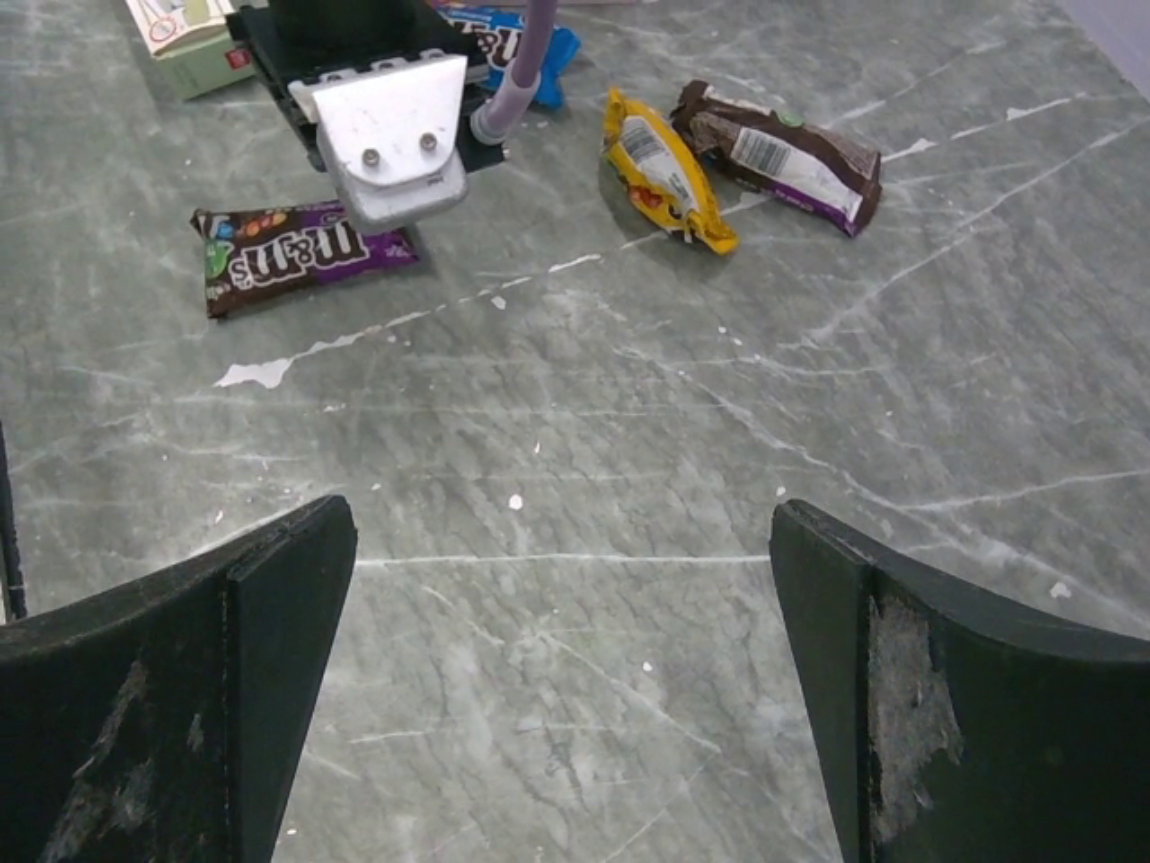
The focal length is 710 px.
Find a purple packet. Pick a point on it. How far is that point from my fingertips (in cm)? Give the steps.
Where the fingertips would meet: pixel (573, 506), depth ≈ 14.9 cm
Purple packet: pixel (261, 252), depth ≈ 36.5 cm
Ahead = object depth − fingertip depth = 36.5 − 14.9 = 21.6 cm
Right of the fingertips ≈ -16.7 cm
Down from the fingertips ≈ -10.7 cm
Straight-line distance = √(ahead² + right² + down²) = √(21.6² + (-16.7)² + (-10.7)²) = 29.3 cm
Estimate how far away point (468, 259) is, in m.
0.39
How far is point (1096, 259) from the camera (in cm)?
41.2
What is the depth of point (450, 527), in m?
0.34
